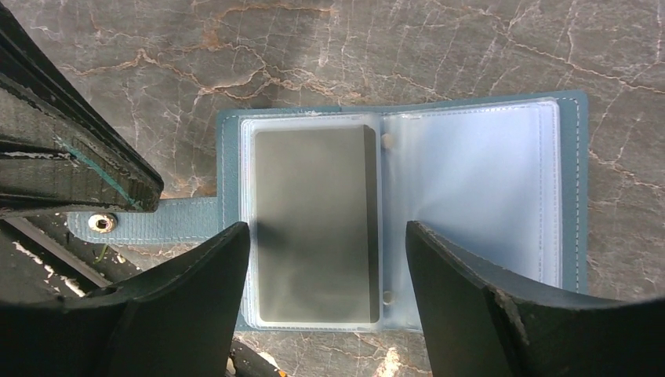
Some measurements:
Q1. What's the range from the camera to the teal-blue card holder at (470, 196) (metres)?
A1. 0.145 metres

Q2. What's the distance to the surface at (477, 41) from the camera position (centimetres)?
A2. 14.8 centimetres

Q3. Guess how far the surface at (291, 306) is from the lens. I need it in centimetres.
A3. 15.1 centimetres

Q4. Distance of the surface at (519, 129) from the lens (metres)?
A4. 0.142 metres

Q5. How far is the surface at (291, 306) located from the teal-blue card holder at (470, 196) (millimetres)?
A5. 92 millimetres

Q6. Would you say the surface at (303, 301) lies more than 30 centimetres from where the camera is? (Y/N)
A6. N

